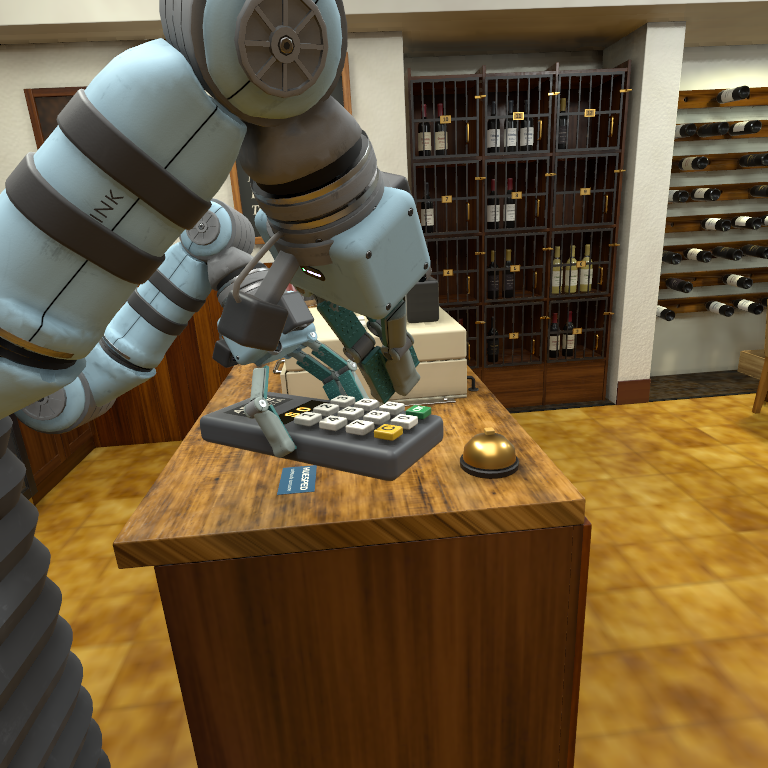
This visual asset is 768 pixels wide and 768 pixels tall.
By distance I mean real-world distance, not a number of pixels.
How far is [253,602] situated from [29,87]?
122.87 inches

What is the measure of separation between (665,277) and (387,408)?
3800 millimetres

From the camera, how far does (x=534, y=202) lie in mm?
3410

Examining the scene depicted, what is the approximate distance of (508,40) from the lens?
302.1 cm

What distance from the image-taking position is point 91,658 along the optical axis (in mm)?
1667

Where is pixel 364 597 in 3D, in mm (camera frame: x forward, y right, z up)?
(728, -27, -293)

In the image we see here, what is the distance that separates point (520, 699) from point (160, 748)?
106.6cm

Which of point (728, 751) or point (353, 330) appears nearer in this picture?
point (353, 330)

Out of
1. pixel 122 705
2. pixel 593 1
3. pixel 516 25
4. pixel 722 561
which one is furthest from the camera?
pixel 516 25

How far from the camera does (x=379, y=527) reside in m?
0.697

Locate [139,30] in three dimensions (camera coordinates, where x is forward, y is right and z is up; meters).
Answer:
(2.548, -1.174, 1.697)

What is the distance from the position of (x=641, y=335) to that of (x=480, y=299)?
105.4cm

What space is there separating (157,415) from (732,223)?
394.7 centimetres

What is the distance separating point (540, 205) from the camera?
10.873 ft

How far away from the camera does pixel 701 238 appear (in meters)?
3.725

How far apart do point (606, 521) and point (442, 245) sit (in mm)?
2093

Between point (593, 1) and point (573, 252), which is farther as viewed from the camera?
point (573, 252)

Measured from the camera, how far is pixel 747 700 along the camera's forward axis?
4.615 feet

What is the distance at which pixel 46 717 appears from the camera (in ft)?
1.780

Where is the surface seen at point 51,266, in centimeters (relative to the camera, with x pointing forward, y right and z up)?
(21.0, -13.1, 4.6)

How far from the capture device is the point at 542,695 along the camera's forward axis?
2.656 ft

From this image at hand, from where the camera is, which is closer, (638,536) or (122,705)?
(122,705)

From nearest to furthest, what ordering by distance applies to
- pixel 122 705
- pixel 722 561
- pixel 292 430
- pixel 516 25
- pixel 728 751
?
1. pixel 292 430
2. pixel 728 751
3. pixel 122 705
4. pixel 722 561
5. pixel 516 25
